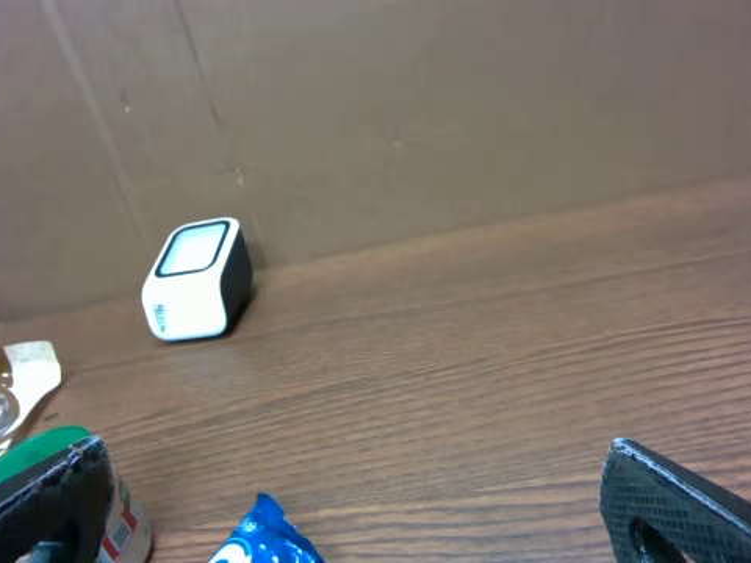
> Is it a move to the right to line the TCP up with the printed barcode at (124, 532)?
nope
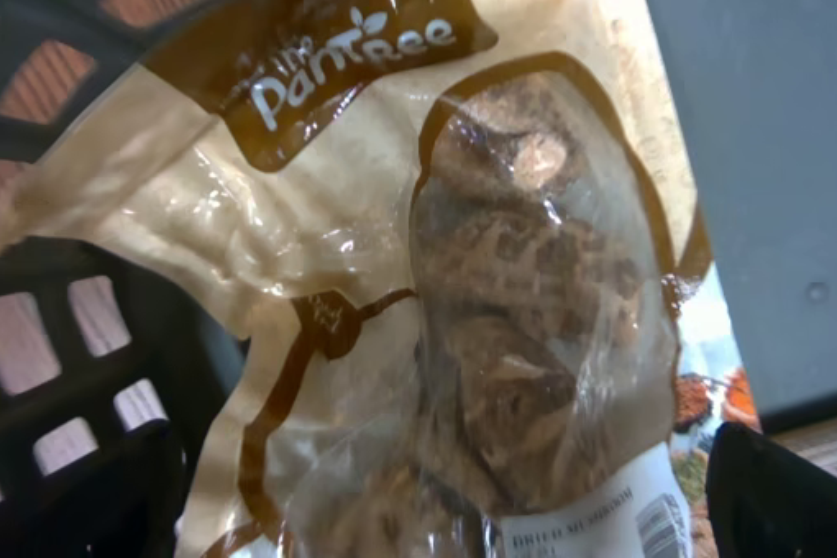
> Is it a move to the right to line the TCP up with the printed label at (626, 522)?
yep
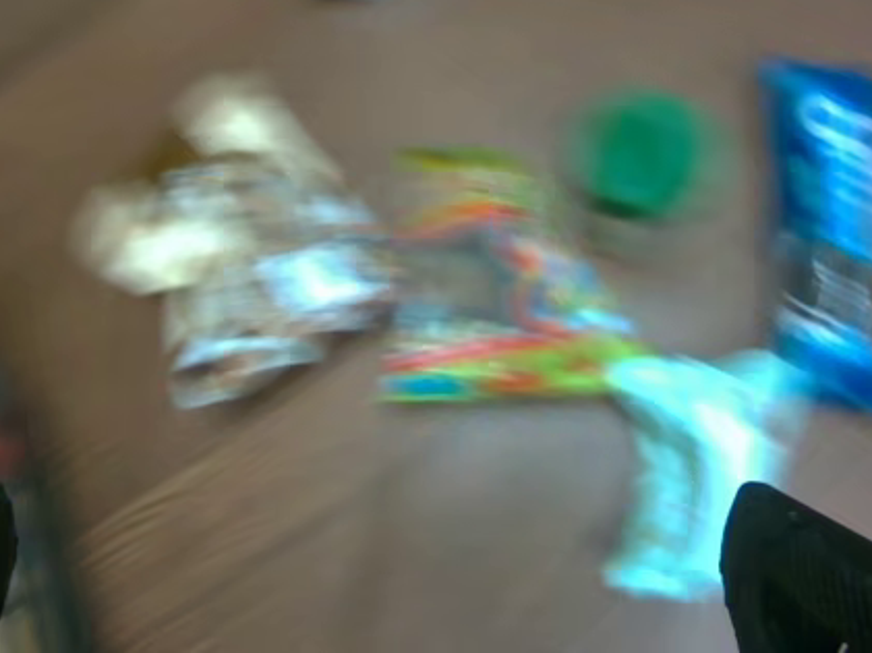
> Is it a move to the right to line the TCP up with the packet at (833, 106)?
yep
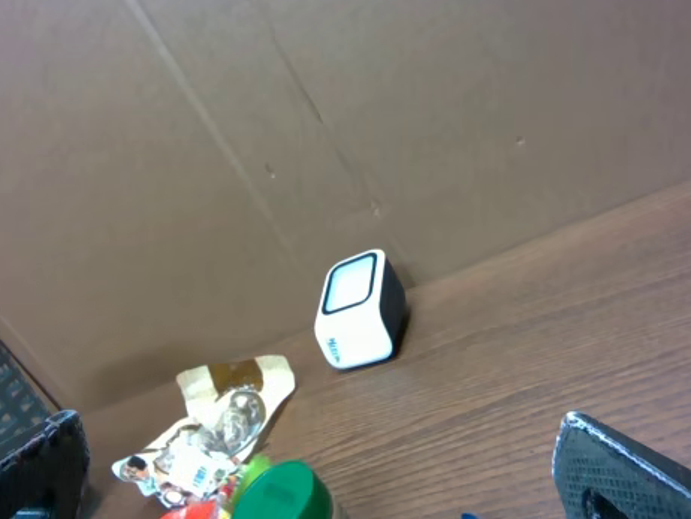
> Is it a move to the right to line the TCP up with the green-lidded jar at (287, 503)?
nope
